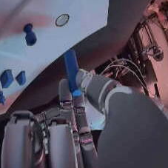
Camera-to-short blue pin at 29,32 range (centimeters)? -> 11.7 cm
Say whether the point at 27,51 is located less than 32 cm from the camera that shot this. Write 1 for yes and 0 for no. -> 1
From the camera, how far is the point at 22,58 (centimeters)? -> 16.5 cm
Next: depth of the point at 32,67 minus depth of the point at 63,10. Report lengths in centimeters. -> 7.7 cm
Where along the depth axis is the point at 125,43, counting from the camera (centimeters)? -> 48.5 cm
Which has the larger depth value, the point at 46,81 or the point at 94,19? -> the point at 46,81
